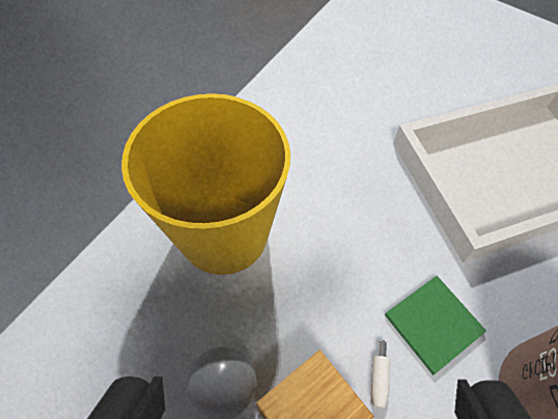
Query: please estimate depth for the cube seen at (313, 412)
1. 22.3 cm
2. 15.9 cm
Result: 1. 22.3 cm
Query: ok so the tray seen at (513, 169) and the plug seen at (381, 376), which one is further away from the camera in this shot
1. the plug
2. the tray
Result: 2. the tray
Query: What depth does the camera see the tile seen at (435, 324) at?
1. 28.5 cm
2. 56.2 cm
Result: 1. 28.5 cm
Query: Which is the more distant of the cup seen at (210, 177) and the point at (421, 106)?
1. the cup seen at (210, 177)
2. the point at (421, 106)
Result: 2. the point at (421, 106)
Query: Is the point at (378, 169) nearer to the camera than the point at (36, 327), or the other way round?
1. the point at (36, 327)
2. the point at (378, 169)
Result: 1. the point at (36, 327)
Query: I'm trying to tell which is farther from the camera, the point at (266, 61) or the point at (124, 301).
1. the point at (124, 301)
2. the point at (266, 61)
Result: 2. the point at (266, 61)
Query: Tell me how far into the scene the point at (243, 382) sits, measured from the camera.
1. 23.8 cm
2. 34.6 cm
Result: 1. 23.8 cm
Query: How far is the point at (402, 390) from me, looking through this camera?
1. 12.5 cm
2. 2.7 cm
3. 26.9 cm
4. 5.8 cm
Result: 3. 26.9 cm
